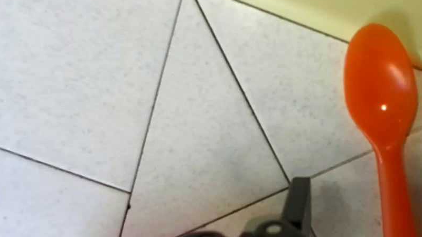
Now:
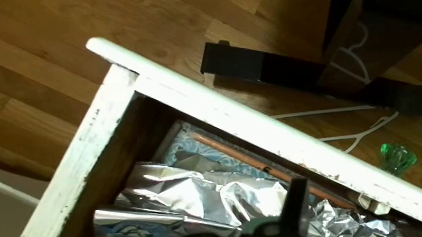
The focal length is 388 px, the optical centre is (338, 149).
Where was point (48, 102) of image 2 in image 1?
out of view
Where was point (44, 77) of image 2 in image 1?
out of view
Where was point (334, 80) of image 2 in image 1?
out of view
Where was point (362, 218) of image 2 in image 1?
out of view
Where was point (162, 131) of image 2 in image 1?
out of view
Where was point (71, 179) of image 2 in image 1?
out of view
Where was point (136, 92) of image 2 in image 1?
out of view
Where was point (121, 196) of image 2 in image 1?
out of view
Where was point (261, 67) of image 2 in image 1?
out of view
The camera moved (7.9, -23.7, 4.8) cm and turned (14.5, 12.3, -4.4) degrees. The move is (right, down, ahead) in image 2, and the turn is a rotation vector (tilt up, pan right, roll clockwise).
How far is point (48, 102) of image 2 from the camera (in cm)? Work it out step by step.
Match in image 1: out of view, so can't triangulate
Estimated depth ~ 93.4 cm
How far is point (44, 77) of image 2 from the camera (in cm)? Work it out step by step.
Match in image 1: out of view, so can't triangulate
Estimated depth ~ 93.6 cm
